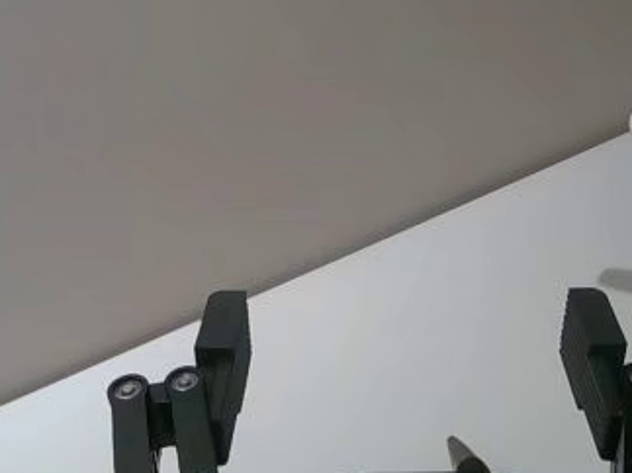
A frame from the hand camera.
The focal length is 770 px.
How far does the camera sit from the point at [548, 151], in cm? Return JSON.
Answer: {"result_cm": 46.8}
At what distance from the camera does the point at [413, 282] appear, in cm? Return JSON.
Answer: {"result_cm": 40.6}
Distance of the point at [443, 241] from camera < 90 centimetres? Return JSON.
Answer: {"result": true}
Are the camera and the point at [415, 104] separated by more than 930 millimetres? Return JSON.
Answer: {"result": false}
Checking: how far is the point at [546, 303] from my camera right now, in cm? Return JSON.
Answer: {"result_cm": 35.7}
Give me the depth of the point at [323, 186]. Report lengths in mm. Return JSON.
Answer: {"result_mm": 426}
